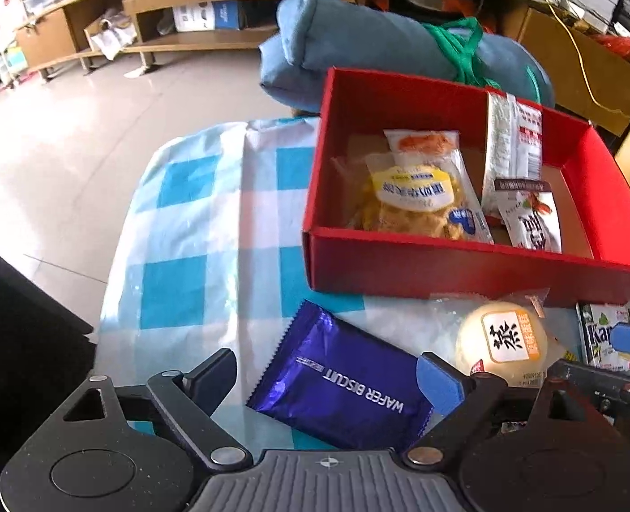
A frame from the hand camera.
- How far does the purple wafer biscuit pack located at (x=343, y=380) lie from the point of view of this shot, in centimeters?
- 18.5cm
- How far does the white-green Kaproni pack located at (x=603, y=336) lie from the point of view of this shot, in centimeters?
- 18.1cm
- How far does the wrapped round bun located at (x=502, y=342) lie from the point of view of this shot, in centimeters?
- 15.8cm
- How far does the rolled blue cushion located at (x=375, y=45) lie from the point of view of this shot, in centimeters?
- 28.0cm
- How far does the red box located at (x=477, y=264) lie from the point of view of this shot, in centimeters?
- 17.4cm
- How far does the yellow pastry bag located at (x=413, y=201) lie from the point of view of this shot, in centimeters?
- 21.1cm
